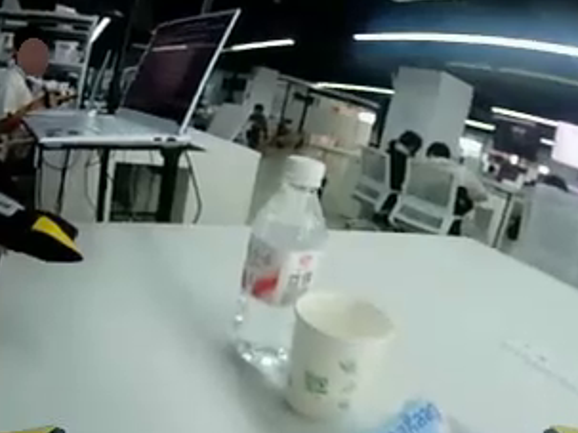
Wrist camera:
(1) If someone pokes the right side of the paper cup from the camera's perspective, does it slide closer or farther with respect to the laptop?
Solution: Closer
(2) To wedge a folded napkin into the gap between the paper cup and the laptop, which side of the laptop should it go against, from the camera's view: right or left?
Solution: Right
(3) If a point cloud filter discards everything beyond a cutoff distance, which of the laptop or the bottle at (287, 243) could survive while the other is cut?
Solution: The bottle
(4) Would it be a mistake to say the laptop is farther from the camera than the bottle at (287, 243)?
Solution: No
